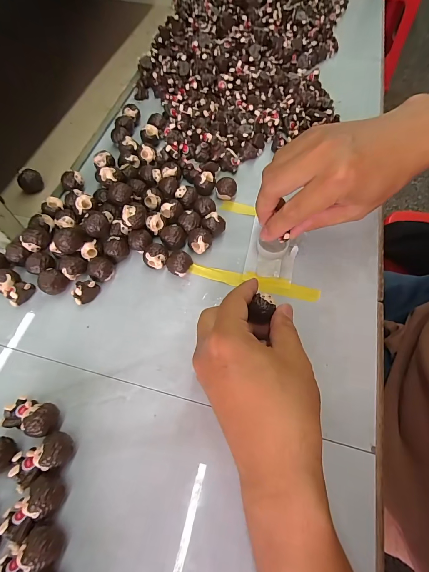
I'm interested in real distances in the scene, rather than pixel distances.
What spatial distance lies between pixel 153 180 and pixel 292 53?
12.93 inches

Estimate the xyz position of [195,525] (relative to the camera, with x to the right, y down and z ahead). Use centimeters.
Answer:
(-1.3, 17.0, 20.9)

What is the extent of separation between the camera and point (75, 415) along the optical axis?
244mm

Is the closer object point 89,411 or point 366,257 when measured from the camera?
point 89,411

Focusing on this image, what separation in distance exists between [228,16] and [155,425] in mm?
588

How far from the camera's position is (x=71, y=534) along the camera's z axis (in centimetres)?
20.7

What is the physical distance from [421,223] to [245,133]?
1.629 ft

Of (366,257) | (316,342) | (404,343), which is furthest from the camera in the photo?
(404,343)

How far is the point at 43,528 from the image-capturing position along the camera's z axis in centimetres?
19.2

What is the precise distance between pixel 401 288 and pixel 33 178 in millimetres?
500

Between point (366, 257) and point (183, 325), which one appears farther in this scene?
point (366, 257)

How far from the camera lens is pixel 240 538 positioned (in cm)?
20.5

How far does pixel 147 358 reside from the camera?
266mm

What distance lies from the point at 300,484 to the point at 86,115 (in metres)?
0.482

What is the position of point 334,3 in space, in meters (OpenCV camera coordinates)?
(0.226, -0.532, 0.553)

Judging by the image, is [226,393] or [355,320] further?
[355,320]

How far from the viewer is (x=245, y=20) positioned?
46.7 centimetres

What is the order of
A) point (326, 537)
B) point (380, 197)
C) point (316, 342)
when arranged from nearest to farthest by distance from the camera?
1. point (326, 537)
2. point (380, 197)
3. point (316, 342)

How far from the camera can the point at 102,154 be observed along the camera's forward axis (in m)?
0.356

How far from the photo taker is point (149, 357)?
0.266m

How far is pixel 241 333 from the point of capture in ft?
0.653

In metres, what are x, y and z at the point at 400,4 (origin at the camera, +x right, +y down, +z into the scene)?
(0.878, -1.329, 1.387)

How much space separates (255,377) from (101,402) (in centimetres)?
14.5
